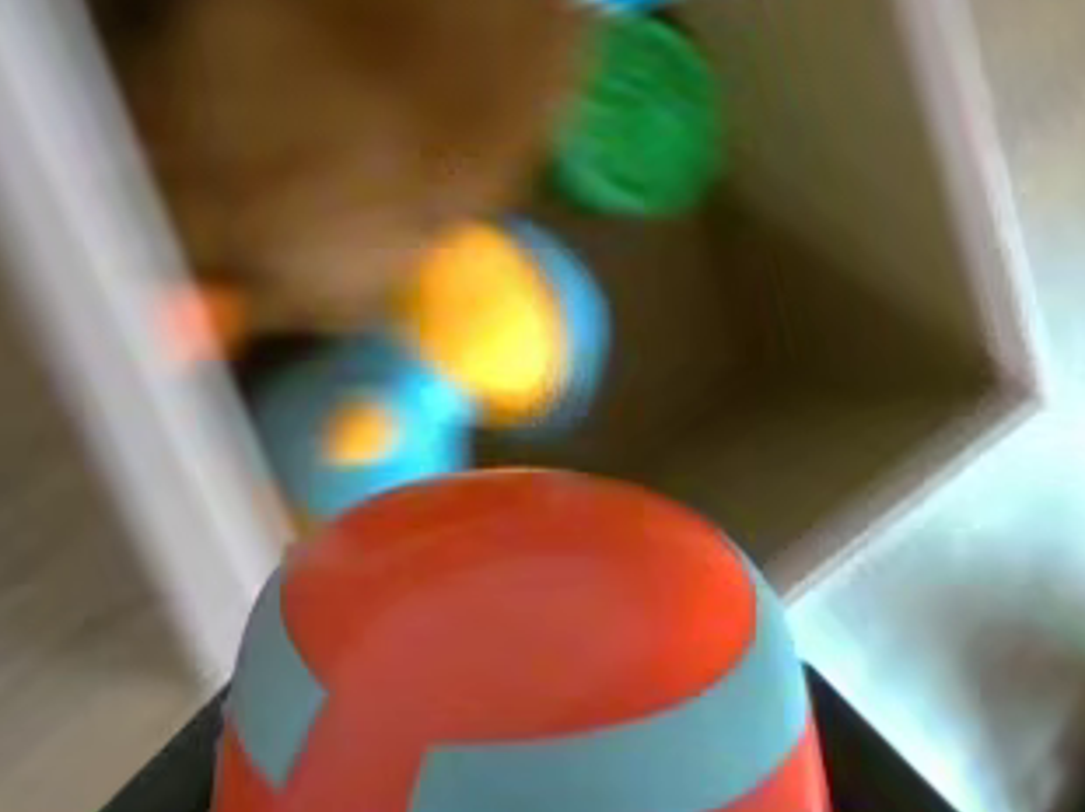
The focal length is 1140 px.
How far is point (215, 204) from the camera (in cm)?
21.1
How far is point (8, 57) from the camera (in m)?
0.16
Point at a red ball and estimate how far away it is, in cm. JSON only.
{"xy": [519, 743], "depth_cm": 6.6}
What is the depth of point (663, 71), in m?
0.31
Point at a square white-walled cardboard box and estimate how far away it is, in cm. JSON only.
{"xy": [824, 358], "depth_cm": 33.2}
